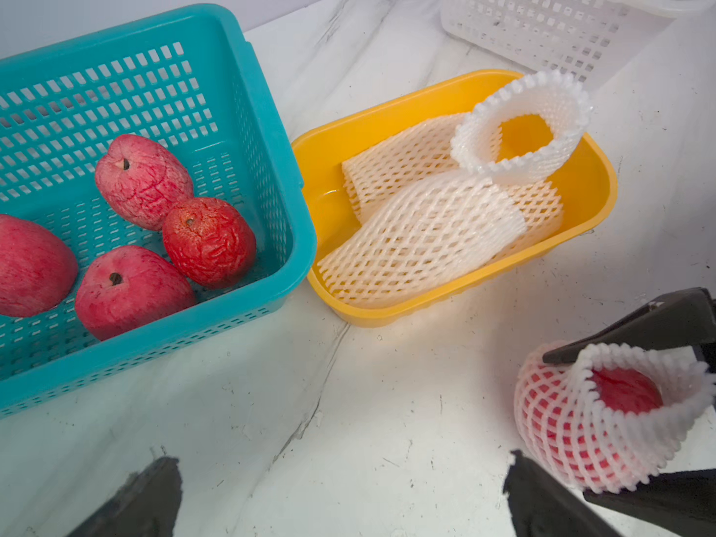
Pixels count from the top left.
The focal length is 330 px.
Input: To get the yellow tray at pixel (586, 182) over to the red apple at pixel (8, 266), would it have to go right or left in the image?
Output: left
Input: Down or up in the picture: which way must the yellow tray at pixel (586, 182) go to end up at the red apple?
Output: down
